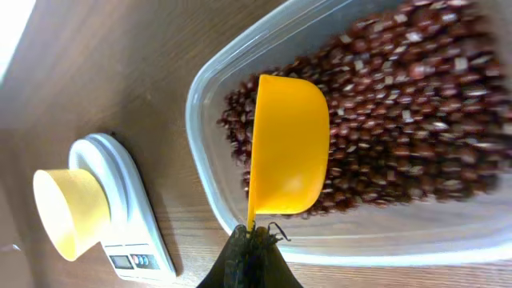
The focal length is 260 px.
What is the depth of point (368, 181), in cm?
13.9
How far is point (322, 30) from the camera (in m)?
0.123
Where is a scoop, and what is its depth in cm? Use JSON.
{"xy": [290, 133], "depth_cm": 9.6}
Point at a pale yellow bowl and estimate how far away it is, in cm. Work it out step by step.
Position in the image: (72, 203)
Opposite edges: (58, 169), (88, 248)
Apparent size = √((88 − 58)² + (248 − 169)²) = 85 px
True size ≈ 10.1 cm
Depth = focal length × true size / apparent size = 260 × 10.1 / 85 = 30.9 cm
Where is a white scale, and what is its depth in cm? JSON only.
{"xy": [132, 243], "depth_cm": 35.0}
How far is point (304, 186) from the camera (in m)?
0.098
